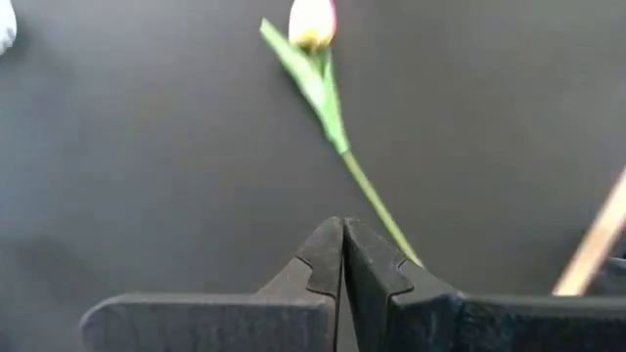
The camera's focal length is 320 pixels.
If you stretched a string from point (x=468, y=22) straight to point (x=367, y=191), how long would it be? Around 8.1 inches
If you stretched a string from point (x=111, y=197) straight to point (x=337, y=141), how long would it be? Around 7.0 inches
If you stretched a string from point (x=113, y=91) straight to point (x=68, y=170), how long would it be? Around 2.6 inches
From where the camera sits, does point (x=468, y=22) lie nearer than point (x=111, y=197)? No
What's the range from the camera to point (x=337, y=141)? Around 10.5 inches
Estimate depth: point (x=308, y=22). Around 9.5 inches
